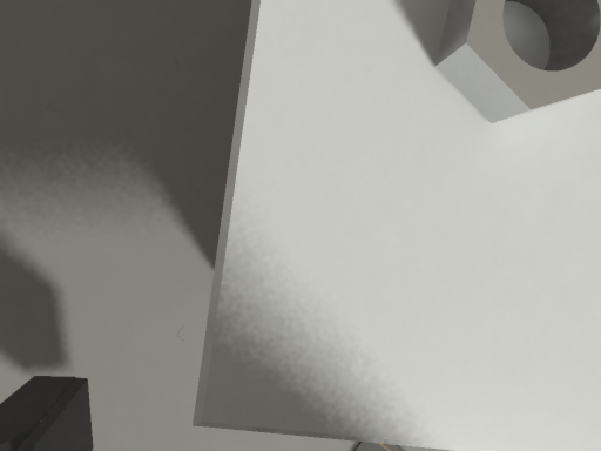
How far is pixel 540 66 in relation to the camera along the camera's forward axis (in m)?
0.047

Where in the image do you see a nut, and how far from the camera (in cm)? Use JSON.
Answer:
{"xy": [507, 78], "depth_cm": 4.0}

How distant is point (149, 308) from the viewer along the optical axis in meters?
0.121

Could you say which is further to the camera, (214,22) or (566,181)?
(214,22)

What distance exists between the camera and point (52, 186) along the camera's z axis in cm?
11.8

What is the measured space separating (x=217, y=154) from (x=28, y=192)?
0.146ft

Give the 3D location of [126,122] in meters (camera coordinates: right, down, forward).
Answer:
(-0.041, -0.024, 0.119)

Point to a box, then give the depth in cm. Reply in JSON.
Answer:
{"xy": [403, 243], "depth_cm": 4.7}

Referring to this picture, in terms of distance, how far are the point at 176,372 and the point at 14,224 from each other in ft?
0.168

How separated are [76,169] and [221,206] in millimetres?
34

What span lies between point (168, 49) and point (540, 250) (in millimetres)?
100

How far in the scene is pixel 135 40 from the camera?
11.9 centimetres

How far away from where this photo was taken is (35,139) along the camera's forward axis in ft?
0.385

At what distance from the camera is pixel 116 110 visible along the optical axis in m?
0.119

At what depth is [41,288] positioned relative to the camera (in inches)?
4.67

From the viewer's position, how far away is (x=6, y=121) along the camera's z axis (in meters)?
0.117

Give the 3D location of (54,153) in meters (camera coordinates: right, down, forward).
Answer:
(-0.057, -0.017, 0.118)

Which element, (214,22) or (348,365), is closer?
(348,365)
